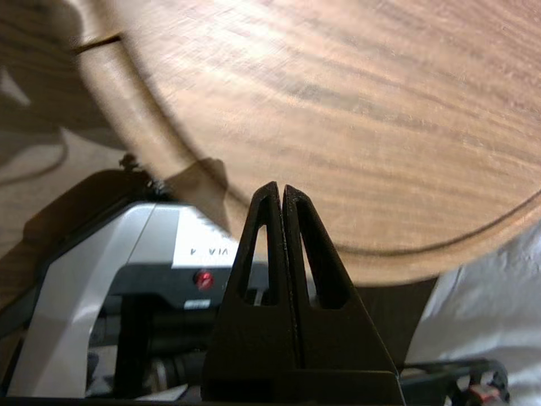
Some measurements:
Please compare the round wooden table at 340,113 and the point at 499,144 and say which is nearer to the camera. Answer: the round wooden table at 340,113
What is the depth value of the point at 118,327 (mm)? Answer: 608 mm
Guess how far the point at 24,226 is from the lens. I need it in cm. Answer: 71.5 cm
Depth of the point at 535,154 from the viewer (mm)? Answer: 244 mm
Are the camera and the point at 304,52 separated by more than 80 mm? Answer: yep
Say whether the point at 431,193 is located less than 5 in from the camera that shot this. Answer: nope
